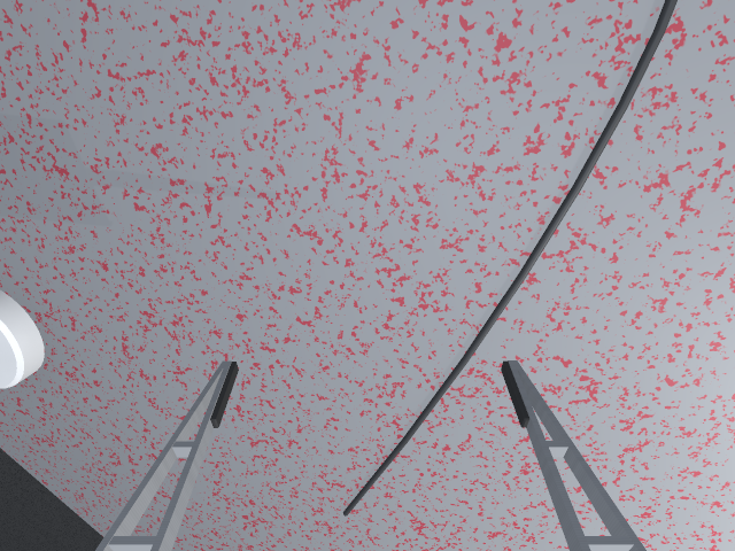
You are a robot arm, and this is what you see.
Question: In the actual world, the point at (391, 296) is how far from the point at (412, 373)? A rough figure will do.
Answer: 0.06 m

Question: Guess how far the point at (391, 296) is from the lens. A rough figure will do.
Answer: 0.24 m

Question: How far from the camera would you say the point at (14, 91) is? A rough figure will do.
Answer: 0.23 m

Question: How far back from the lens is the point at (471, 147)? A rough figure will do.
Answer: 0.20 m

